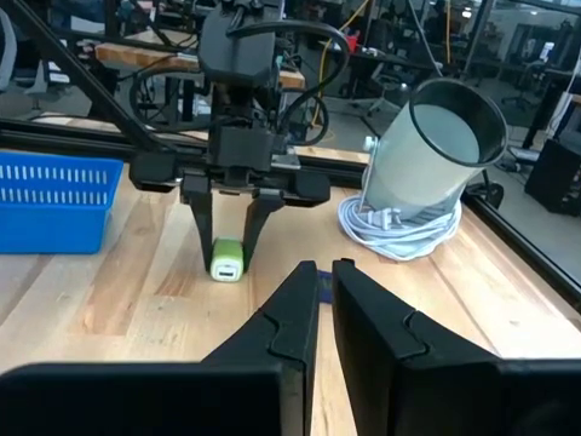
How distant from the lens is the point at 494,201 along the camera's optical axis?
641 mm

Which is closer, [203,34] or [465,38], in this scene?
[203,34]

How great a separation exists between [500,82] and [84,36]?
4059 millimetres

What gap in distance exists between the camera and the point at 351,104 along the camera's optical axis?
422.3 centimetres

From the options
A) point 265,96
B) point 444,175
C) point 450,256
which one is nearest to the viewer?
point 265,96

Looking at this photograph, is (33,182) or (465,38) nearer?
(33,182)

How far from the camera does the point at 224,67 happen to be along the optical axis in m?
0.31

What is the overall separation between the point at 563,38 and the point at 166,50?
12.292 feet

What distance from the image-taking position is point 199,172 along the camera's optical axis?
1.193 feet

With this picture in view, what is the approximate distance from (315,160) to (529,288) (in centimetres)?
35.8

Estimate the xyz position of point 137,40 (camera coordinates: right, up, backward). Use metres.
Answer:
(-0.578, 0.669, -1.484)

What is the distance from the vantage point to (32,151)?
549 millimetres

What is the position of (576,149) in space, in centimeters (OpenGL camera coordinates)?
(218.9, 52.2, -295.7)

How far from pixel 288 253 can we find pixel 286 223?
0.07 meters

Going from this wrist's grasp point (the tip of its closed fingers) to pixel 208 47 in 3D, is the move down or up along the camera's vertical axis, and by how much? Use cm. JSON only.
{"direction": "up", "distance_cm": 15.1}

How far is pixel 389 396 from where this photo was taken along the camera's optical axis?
64 mm

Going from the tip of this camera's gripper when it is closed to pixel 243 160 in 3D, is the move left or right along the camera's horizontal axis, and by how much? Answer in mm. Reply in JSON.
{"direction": "left", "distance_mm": 51}

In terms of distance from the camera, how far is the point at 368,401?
75mm

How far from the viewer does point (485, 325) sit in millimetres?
377

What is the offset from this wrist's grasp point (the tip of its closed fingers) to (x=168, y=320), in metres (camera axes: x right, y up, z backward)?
(-0.110, -0.064, -0.210)

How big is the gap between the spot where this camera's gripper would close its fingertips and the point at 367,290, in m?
0.03

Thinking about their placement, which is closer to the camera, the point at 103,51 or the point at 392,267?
the point at 392,267

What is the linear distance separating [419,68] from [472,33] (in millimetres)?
1119

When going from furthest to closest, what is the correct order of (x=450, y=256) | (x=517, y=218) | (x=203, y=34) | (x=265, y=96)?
(x=517, y=218) > (x=450, y=256) > (x=265, y=96) > (x=203, y=34)

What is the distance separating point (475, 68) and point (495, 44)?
0.33 m

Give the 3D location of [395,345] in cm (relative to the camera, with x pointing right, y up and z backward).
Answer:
(1.7, -2.0, -6.2)

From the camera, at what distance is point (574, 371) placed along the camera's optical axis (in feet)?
0.11
